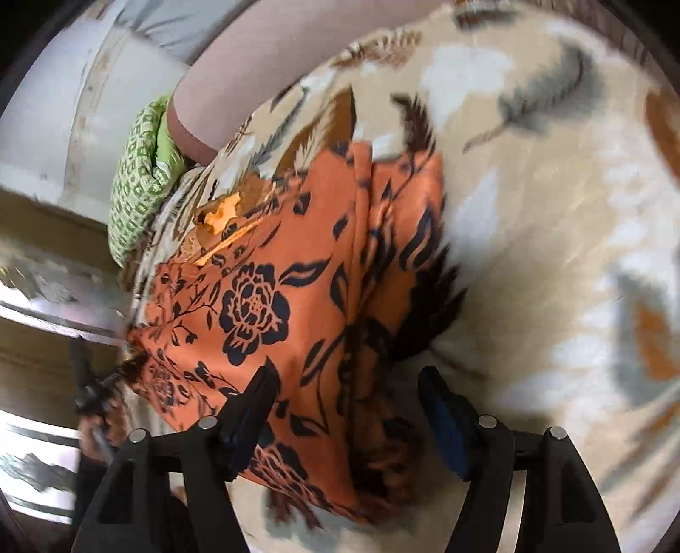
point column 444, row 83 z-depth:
5.8 inches
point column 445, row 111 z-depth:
5.6 inches
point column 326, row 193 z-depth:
5.7 inches
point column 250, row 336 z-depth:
5.6 inches
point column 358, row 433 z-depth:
4.2 inches
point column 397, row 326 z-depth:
4.9 inches
